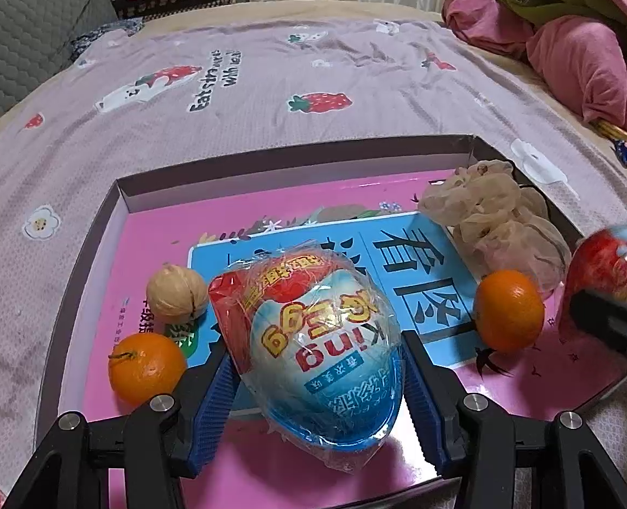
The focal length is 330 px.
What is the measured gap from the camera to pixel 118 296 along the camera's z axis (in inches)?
7.08

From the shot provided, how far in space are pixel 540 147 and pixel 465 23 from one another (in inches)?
25.11

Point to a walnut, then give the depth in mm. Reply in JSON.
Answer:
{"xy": [176, 294], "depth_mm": 152}

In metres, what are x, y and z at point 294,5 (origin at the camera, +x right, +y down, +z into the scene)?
(-0.083, -0.982, 1.058)

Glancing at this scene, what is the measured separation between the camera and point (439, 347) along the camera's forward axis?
0.501ft

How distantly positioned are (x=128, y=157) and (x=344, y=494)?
0.325m

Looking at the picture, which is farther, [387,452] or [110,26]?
[110,26]

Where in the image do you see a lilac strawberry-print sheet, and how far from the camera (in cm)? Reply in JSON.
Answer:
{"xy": [274, 85], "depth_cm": 39.6}

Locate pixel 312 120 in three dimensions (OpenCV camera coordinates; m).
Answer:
(-0.002, -0.141, 0.332)

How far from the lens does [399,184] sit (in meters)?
0.249

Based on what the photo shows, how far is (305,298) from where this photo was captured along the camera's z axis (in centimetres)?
9.2

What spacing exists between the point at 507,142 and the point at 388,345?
32.6cm

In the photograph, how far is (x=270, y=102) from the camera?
1.184 ft

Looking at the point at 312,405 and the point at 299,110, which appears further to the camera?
the point at 299,110

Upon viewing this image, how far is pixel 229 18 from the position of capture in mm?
889

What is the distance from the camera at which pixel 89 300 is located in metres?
0.165

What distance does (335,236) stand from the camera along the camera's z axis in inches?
8.28

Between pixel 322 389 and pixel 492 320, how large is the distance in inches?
3.67

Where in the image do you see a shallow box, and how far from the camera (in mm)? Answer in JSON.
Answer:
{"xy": [274, 158], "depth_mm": 242}

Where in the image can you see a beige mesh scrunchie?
(496, 210)

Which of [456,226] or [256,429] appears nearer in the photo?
[256,429]
